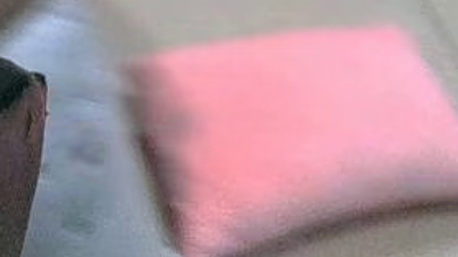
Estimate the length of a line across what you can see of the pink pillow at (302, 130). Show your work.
Real size ~ 32.3 cm
Edge pixels: (155, 171), (444, 92)
Size in pixels = sqrt((444 - 155)**2 + (171 - 92)**2) = 300 px
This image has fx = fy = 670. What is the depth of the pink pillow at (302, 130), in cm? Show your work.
Depth = focal length * real size / size in pixels = 670 * 32.3 / 300 = 72.1 cm
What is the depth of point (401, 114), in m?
0.692
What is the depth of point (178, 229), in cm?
62.6
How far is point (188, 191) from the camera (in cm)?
63.8
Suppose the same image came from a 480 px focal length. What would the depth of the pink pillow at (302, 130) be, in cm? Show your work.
Depth = focal length * real size / size in pixels = 480 * 32.3 / 300 = 51.7 cm
